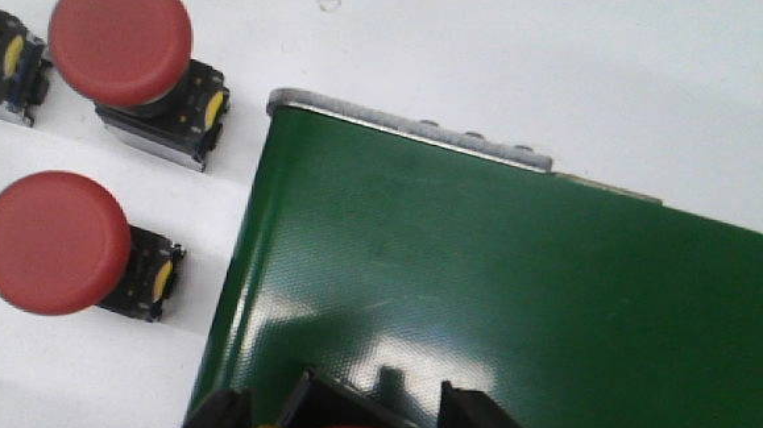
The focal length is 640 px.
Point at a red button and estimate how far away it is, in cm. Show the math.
Position in the image: (56, 232)
Endpoints: (24, 178), (82, 308)
Span in pixels = √((82 - 24)² + (308 - 178)²) = 142 px
Real span ≈ 3.7 cm
Depth = focal length · real span / span in pixels = 640 · 3.7 / 142 = 16.7 cm
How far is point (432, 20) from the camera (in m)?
0.257
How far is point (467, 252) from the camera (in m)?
0.176
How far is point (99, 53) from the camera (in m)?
0.173
